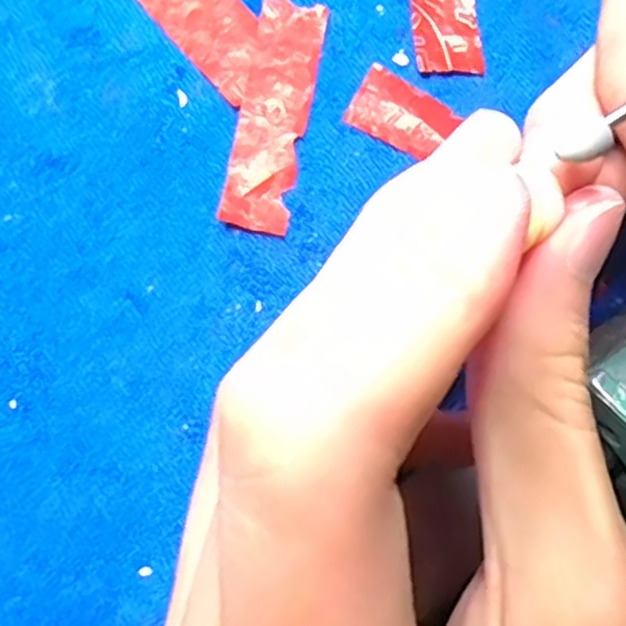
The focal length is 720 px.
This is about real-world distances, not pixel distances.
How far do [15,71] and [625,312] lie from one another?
15.1cm

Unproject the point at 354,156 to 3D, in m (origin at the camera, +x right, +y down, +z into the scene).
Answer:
(0.010, -0.036, 0.166)

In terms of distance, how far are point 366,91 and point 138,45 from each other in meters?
0.06

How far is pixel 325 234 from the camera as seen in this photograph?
162 millimetres

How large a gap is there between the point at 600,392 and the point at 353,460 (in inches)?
3.70

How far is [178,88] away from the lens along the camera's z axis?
0.551 ft

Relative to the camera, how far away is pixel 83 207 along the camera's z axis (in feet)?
0.53

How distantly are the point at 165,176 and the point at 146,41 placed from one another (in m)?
0.04

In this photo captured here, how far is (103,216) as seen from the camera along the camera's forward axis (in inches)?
6.37

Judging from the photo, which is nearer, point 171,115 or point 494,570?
point 494,570

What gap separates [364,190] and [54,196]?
70 millimetres

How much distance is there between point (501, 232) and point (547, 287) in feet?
0.07

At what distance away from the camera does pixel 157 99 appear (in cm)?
16.8

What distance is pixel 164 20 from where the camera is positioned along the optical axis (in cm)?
17.2

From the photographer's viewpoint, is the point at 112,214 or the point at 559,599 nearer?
the point at 559,599

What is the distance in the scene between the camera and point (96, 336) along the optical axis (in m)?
0.16

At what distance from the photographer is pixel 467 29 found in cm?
17.1

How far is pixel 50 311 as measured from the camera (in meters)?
0.16

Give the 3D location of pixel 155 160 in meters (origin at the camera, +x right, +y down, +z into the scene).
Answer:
(-0.036, -0.035, 0.164)

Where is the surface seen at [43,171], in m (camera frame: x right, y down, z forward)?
(-0.061, -0.032, 0.164)

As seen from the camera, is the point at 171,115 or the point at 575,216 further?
the point at 171,115
